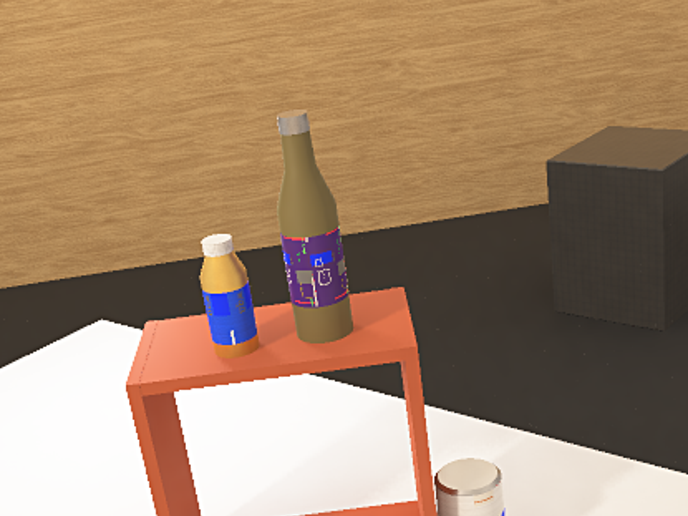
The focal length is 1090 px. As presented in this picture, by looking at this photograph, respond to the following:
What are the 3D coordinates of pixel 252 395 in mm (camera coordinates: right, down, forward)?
(-142, 214, 1680)

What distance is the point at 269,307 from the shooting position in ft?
4.007

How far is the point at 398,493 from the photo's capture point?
4.483 feet

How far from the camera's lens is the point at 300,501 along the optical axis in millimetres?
1378

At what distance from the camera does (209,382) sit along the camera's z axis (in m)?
1.081

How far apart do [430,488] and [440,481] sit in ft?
0.161

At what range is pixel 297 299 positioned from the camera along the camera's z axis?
110.5cm

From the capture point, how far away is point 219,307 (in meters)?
1.089

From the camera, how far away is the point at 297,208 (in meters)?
1.066

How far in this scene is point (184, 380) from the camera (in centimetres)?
107.9

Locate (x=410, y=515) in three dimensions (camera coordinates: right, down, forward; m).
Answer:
(0.080, 0.309, 1.293)

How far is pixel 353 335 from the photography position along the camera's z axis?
3.670ft

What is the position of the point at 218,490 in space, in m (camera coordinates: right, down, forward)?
(-0.168, 0.309, 1.431)
